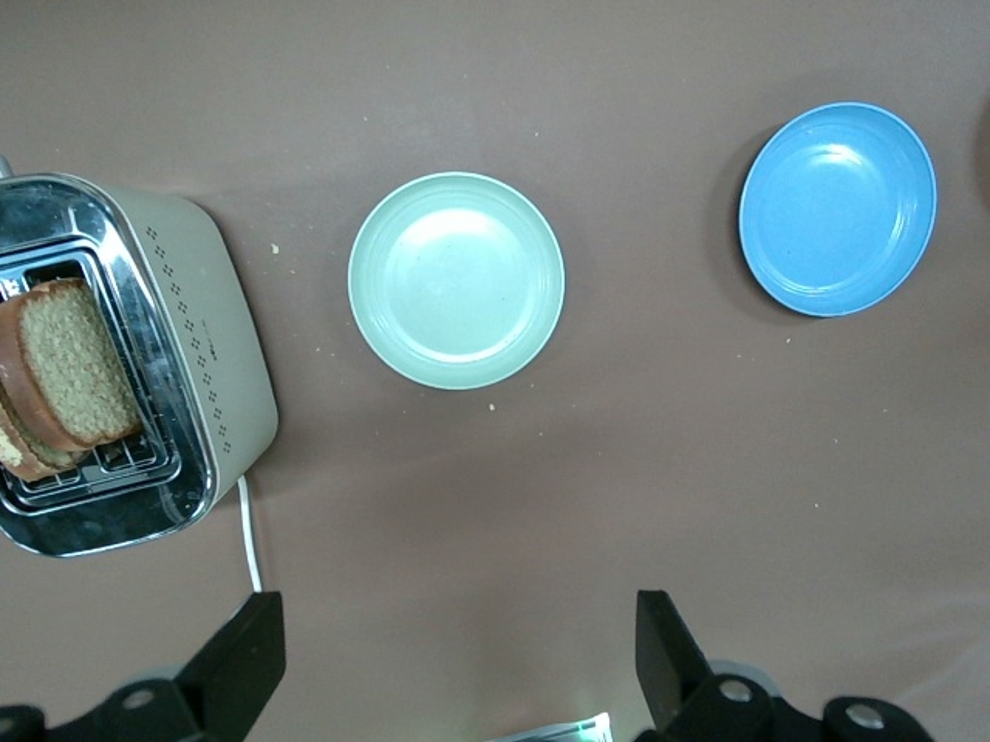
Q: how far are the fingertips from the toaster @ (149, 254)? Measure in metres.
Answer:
Roughly 0.348 metres.
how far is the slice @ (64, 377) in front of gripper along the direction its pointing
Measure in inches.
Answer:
Roughly 7.9 inches.
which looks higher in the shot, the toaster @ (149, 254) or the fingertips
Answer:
The toaster @ (149, 254).
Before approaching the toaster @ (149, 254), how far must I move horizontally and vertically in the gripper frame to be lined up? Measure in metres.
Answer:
0.221 metres left, then 0.123 metres up.
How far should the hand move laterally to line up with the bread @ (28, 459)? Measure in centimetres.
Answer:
27.4 centimetres left.
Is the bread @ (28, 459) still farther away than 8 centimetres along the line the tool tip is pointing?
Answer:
Yes.
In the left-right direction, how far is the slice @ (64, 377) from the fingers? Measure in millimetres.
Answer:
254 millimetres left.
